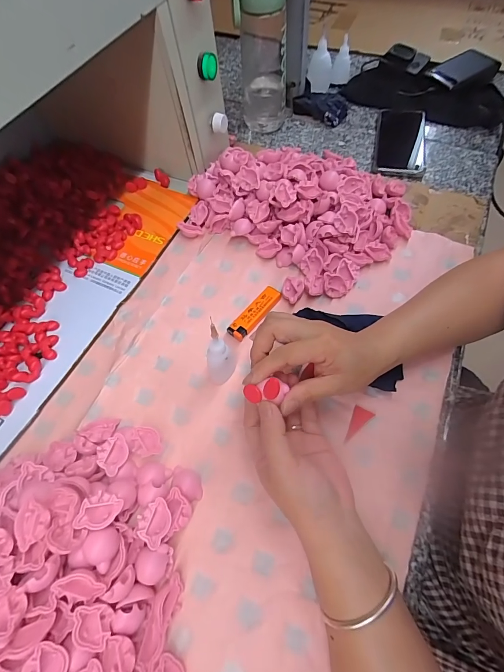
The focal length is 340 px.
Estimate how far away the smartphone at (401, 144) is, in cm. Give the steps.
Edge pixels: (398, 111), (398, 176)
Actual size parallel to the image plane: about 10.9 cm
Size in pixels = 176 - 111 = 65 px
Depth = focal length * actual size / size in pixels = 340 * 10.9 / 65 = 57.0 cm
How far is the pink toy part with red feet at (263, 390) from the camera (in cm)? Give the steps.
Edge pixels: (243, 389), (289, 390)
Actual size parallel to the image plane: about 3.9 cm
Size in pixels = sqrt((289 - 243)^2 + (390 - 389)^2) = 46 px
Depth = focal length * actual size / size in pixels = 340 * 3.9 / 46 = 28.8 cm
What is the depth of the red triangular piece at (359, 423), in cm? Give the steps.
Edge pixels: (344, 441), (374, 413)
Actual size parallel to the image plane: about 4.2 cm
Size in pixels = sqrt((374 - 344)^2 + (441 - 413)^2) = 41 px
Depth = focal length * actual size / size in pixels = 340 * 4.2 / 41 = 34.8 cm
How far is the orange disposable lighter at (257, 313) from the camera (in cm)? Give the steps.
Edge pixels: (277, 290), (232, 337)
Actual size parallel to the image plane: about 8.0 cm
Size in pixels = sqrt((277 - 232)^2 + (337 - 290)^2) = 65 px
Depth = focal length * actual size / size in pixels = 340 * 8.0 / 65 = 41.8 cm
